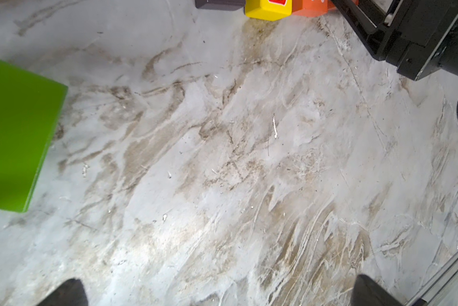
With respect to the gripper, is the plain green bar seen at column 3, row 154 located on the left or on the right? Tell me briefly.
left

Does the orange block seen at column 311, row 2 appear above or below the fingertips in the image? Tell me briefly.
The orange block seen at column 311, row 2 appears above the fingertips in the image.

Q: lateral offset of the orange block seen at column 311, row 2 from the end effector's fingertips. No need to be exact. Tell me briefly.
Probably 7cm to the right.

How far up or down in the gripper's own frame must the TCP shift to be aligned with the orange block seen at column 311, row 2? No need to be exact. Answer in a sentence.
For the arm to point straight at the orange block seen at column 311, row 2, its up/down shift in the gripper's frame is 8cm up.

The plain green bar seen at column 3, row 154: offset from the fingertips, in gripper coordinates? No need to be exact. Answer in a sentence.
Shift 10cm to the left, 3cm up and 4cm forward.

